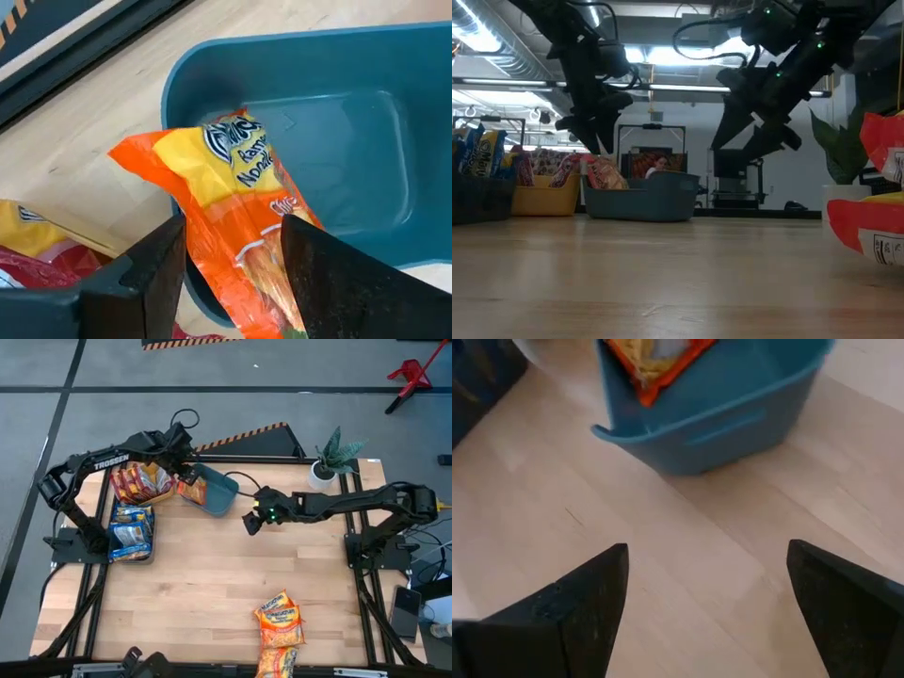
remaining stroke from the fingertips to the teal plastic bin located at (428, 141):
129 mm
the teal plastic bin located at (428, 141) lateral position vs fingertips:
160 mm to the right
